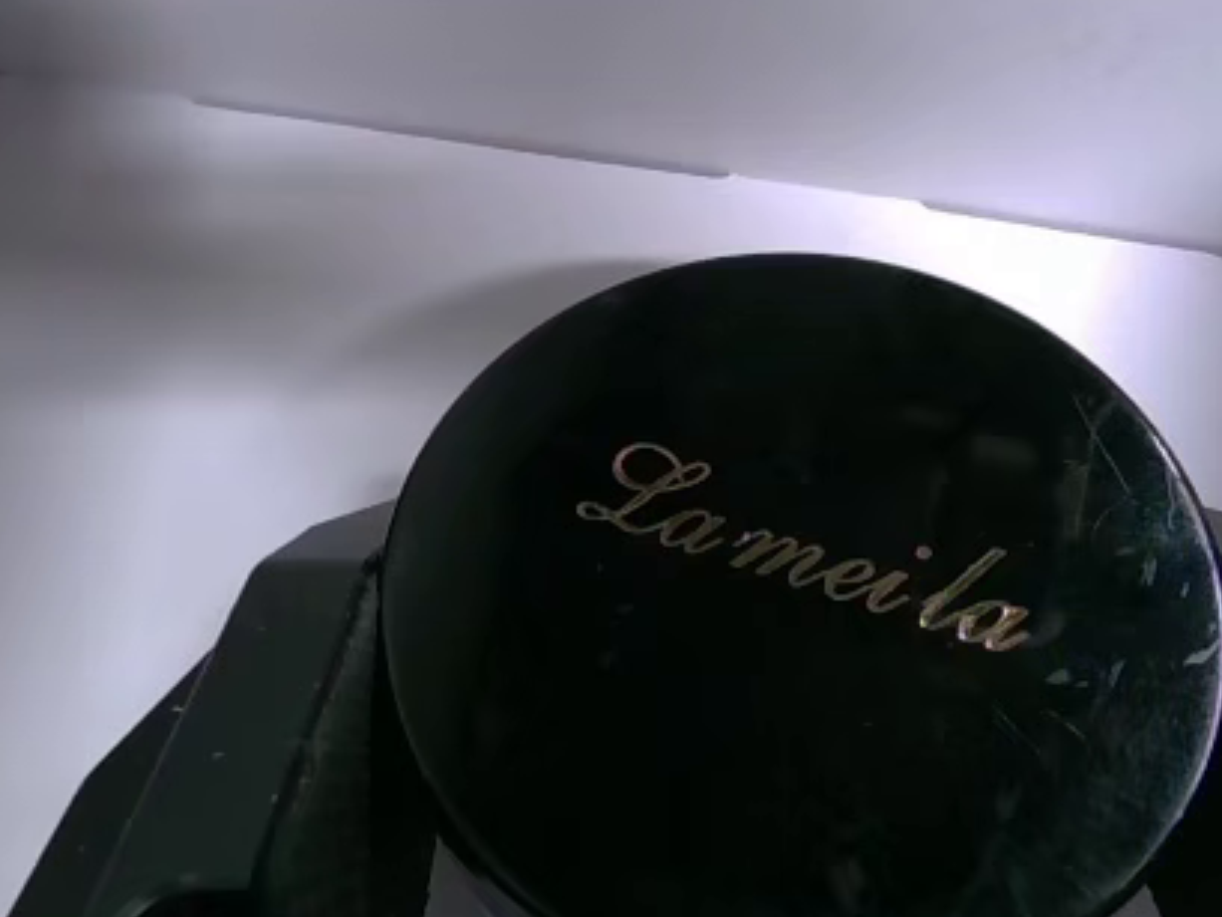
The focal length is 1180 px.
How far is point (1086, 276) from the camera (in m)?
0.12
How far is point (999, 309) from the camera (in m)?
0.08
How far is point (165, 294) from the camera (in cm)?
10.8
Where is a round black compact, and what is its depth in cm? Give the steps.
Position in the image: (808, 628)
Edges: (466, 863), (1152, 427)
Size in the image = √((1152 - 466)² + (863 - 427)²) = 813 px
Real size ≈ 4.8 cm
Distance from the camera = focal length · real size / size in the image = 1180 · 4.8 / 813 = 7.0 cm
